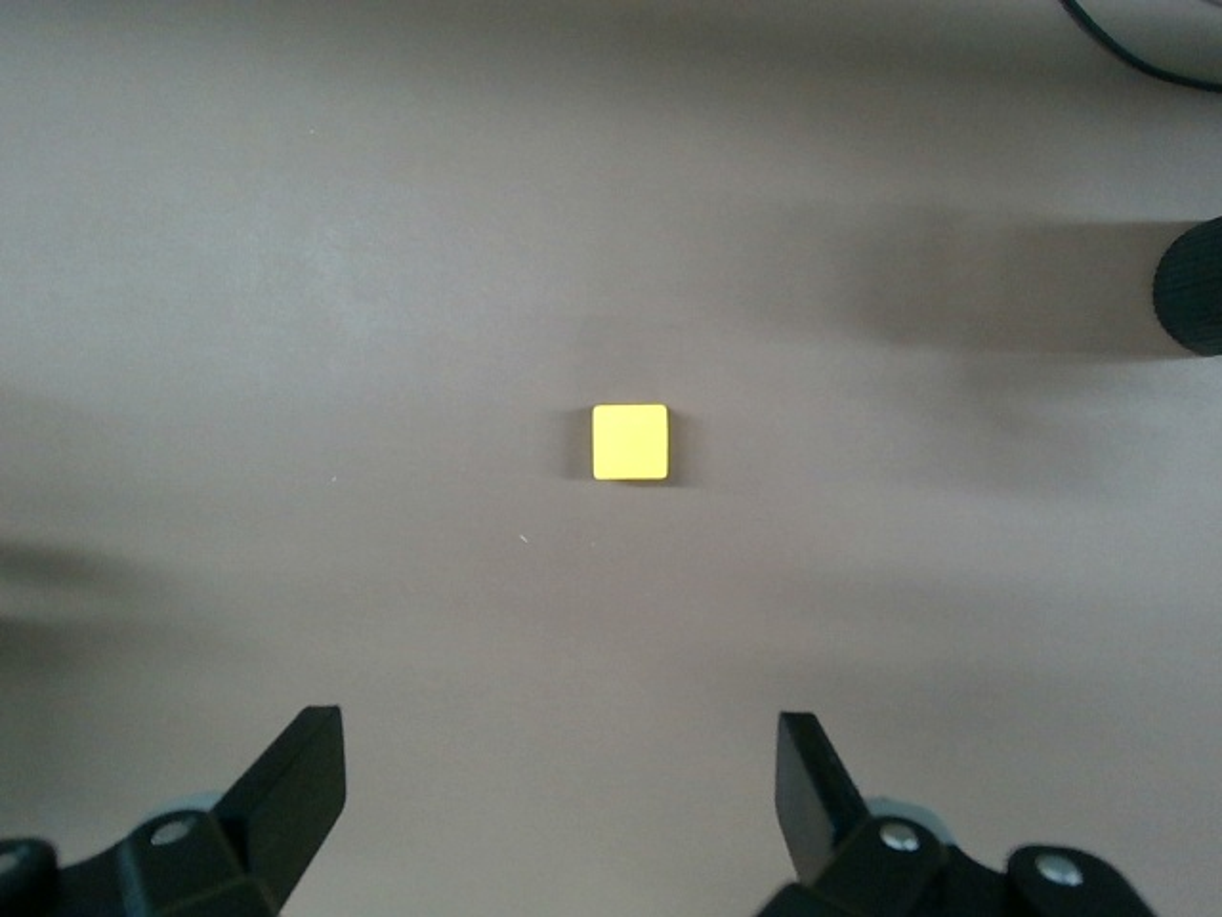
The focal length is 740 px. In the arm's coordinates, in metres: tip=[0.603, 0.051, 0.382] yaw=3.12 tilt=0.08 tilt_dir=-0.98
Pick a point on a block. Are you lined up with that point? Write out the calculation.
Block: at (631, 442)
Going straight down, the gripper lands at: (621, 515)
Offset right in the picture: about 0.009 m
Offset up in the picture: about 0.056 m
Picture right, in the arm's axes = (cos(yaw), sin(yaw)) = (cos(3.12), sin(3.12)) = (-1.000, 0.022)
Picture up, in the arm's axes = (-sin(yaw), cos(yaw)) = (-0.022, -1.000)
Move = offset right * picture right + offset up * picture up = 0.009 * (-1.000, 0.022) + 0.056 * (-0.022, -1.000) = (-0.010, -0.056) m
New position = tip + move = (0.603, 0.051) + (-0.010, -0.056) = (0.593, -0.005) m
Length of the move = sqrt((-0.010)^2 + (-0.056)^2) = 0.057 m
Lined up (within 0.02 m)? 0.057 >= 0.02, so no
